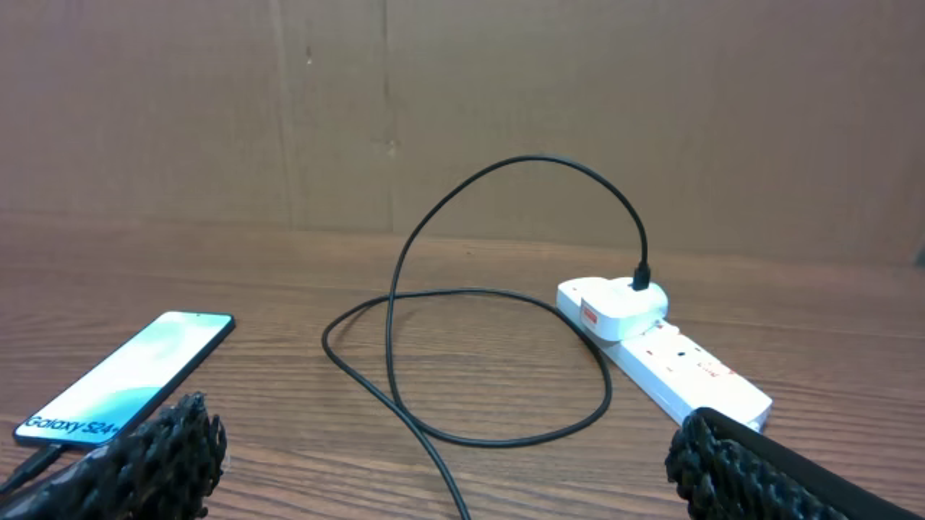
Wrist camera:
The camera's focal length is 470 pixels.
* **the phone lateral side relative to the gripper:** left
* **forward distance from the gripper tips along the tool axis to the phone:** 20.6 cm
